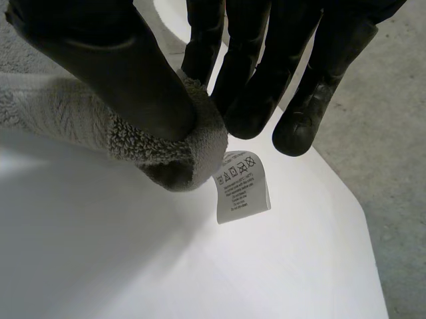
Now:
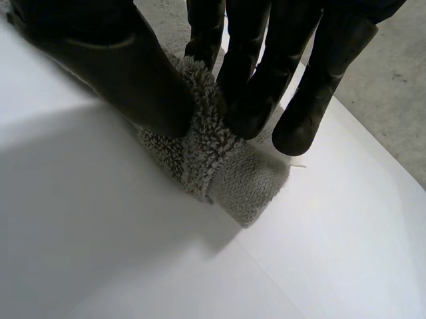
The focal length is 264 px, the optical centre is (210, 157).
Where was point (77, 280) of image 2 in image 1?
[85, 260]
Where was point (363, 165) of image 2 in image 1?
[304, 180]
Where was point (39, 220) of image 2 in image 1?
[59, 222]
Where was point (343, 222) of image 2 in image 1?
[278, 227]
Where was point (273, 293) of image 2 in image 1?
[216, 276]
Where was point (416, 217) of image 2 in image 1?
[344, 224]
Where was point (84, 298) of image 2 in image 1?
[90, 272]
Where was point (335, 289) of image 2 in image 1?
[264, 276]
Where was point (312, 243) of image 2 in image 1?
[250, 242]
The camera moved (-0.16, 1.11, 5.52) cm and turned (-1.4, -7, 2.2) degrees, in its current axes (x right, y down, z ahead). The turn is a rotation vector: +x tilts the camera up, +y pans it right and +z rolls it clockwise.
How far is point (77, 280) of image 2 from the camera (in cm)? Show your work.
Same point in image 1: (85, 260)
Lens distortion: small
With the camera's turn undone = (85, 260) rotated by (1.4, 7, -2.2) degrees = (127, 252)
Parallax in x = 127 − 77 = 50 px
Pixels from centre = 127 − 210 = -83 px
Depth = (focal length × move right − pixels from centre × move ahead) / parallax = (264 × (-0.16) − (-83) × 5.52) / 50 = (-42.24 − (-458.16)) / 50 = 415.92 / 50 = 8.3 cm
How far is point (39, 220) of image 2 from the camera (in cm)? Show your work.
Same point in image 1: (59, 222)
Lens distortion: small
With the camera's turn undone = (59, 222) rotated by (1.4, 7, -2.2) degrees = (102, 216)
Parallax in x = 102 − 39 = 63 px
Pixels from centre = 102 − 210 = -108 px
Depth = (focal length × move right − pixels from centre × move ahead) / parallax = (264 × (-0.16) − (-108) × 5.52) / 63 = (-42.24 − (-596.16)) / 63 = 553.92 / 63 = 8.8 cm
